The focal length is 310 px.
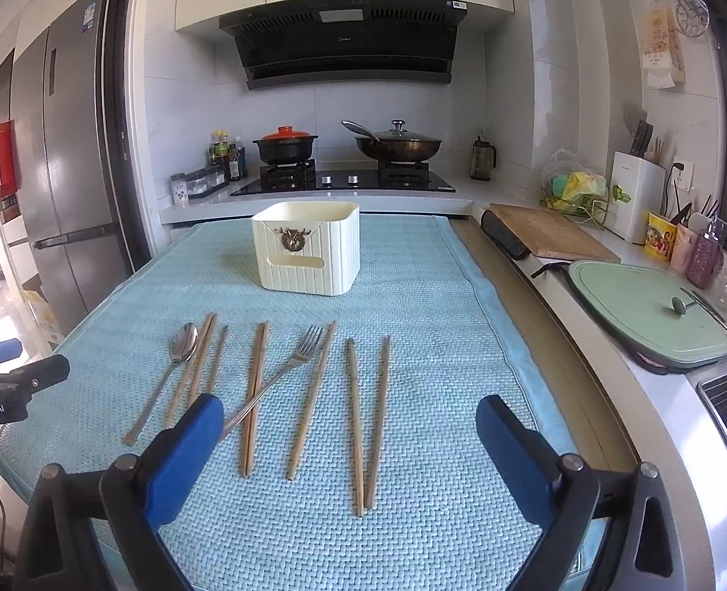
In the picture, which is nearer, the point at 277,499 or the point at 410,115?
the point at 277,499

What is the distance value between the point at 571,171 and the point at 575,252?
0.459 metres

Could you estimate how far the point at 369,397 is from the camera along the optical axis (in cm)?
31.9

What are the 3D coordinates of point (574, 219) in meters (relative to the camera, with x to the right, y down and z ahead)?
(0.602, -0.218, 0.725)

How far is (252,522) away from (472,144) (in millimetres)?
1496

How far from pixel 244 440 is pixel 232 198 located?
0.856m

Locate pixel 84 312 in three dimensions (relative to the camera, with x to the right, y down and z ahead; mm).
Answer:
(-1327, 71, 1047)

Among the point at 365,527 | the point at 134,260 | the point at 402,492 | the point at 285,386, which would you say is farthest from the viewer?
the point at 134,260

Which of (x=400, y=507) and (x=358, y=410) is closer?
(x=400, y=507)

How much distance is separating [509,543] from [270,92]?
158.8 centimetres

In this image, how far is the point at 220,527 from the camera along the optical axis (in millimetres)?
180

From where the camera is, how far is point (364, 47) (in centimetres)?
94.7

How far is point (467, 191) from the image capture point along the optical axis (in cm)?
96.3

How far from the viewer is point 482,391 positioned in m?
0.319

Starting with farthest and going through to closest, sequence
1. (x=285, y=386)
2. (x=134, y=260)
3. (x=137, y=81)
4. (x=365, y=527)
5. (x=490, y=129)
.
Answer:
1. (x=490, y=129)
2. (x=134, y=260)
3. (x=137, y=81)
4. (x=285, y=386)
5. (x=365, y=527)

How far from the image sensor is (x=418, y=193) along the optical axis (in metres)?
0.885

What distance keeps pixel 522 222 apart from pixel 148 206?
1070mm

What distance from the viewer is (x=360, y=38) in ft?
2.995

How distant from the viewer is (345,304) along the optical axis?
1.573 ft

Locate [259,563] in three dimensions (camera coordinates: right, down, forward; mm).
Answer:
(-74, 198, 158)

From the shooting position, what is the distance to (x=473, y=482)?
22.6cm

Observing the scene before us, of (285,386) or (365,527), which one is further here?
(285,386)

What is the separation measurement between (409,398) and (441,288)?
0.798 ft
